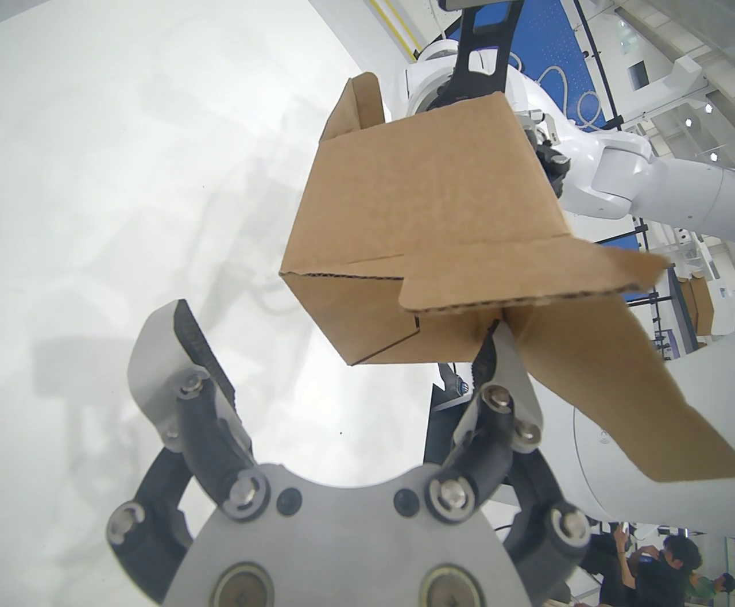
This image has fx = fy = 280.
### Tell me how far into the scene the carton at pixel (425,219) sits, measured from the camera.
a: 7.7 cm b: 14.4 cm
a

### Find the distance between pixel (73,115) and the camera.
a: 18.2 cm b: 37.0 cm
a

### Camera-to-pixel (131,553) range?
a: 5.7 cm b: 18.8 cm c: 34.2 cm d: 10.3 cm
a

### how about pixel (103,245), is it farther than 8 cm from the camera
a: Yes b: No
a

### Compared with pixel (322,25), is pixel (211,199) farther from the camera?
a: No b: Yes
a

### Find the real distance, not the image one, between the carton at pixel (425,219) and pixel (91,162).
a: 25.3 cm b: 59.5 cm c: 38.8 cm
a

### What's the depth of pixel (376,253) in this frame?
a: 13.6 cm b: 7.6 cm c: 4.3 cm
b

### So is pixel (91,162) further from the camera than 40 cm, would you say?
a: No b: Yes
a

